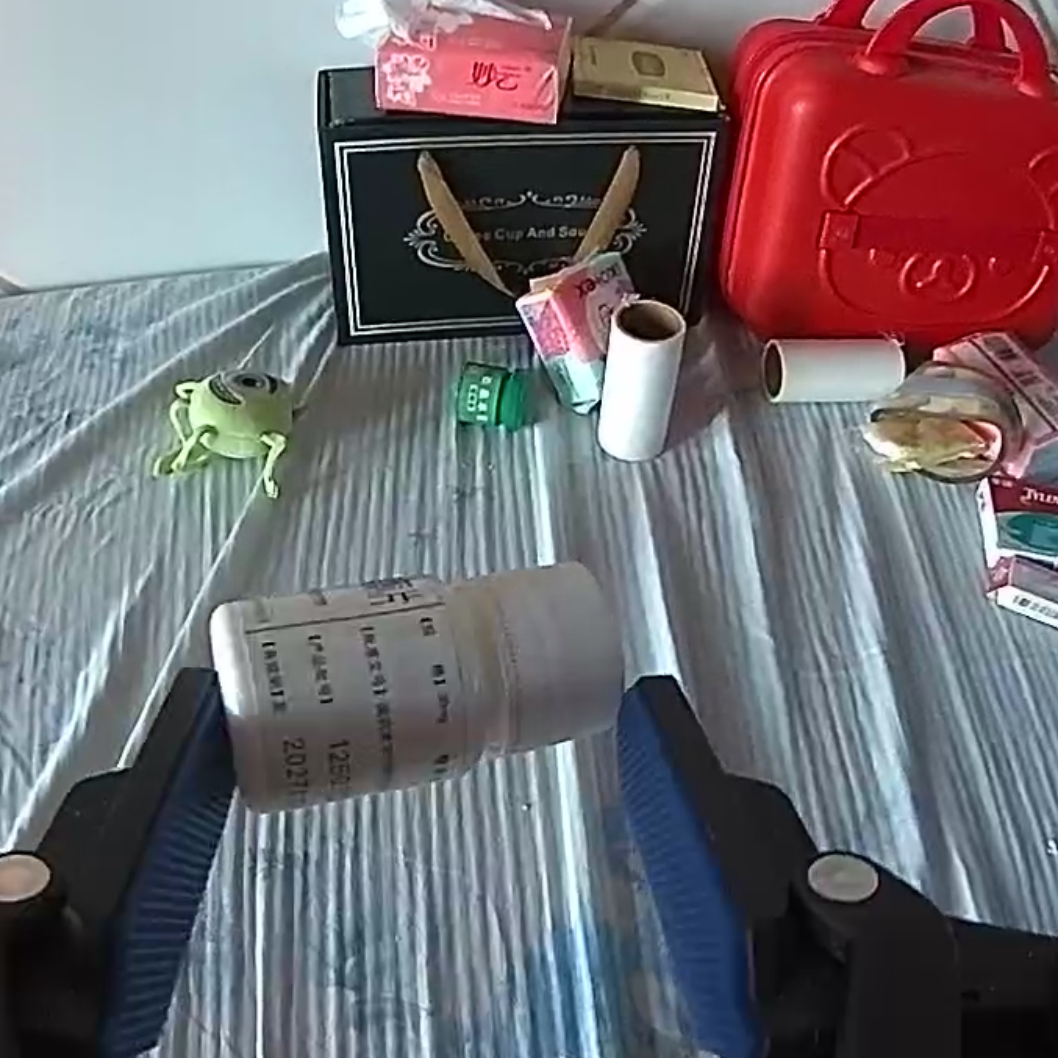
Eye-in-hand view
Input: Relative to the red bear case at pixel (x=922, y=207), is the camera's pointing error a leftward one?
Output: Yes
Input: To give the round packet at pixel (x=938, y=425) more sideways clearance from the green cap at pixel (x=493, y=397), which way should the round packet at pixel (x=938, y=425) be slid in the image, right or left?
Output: Right
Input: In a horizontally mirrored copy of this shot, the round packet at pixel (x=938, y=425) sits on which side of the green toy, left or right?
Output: Left
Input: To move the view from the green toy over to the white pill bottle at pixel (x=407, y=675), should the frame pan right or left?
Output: Right
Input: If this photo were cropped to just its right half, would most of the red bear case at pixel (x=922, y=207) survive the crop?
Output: Yes
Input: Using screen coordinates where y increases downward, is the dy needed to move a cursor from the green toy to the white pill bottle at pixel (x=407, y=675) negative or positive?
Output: Positive
